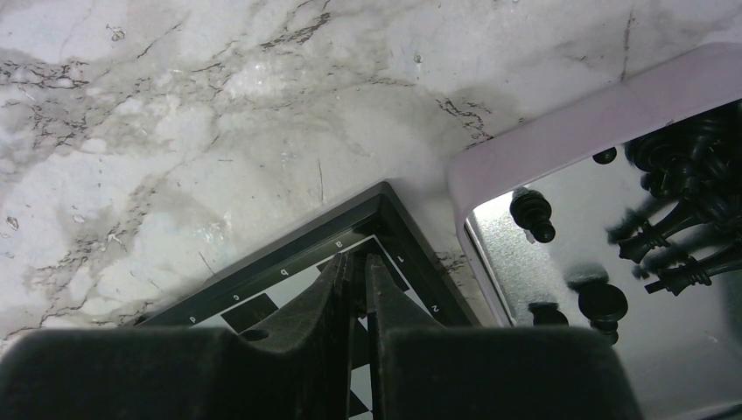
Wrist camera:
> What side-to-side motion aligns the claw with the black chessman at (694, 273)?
right by 14.1 centimetres
